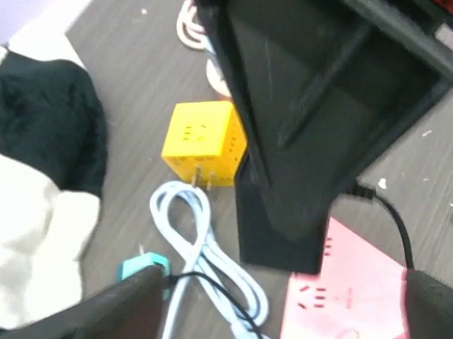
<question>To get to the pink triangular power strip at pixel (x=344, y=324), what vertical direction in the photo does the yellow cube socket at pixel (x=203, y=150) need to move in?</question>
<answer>Down</answer>
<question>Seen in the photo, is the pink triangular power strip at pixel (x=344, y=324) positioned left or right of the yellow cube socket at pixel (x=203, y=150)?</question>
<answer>Right</answer>
